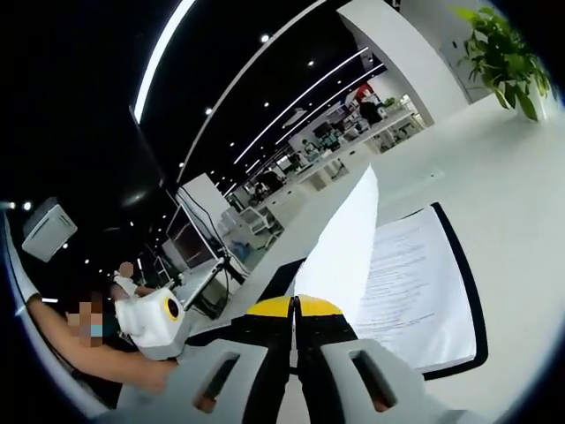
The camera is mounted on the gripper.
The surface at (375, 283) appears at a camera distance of 9.9 in.
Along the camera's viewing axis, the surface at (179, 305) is 7.1 in out.
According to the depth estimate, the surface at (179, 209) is 23.3 in from the camera.
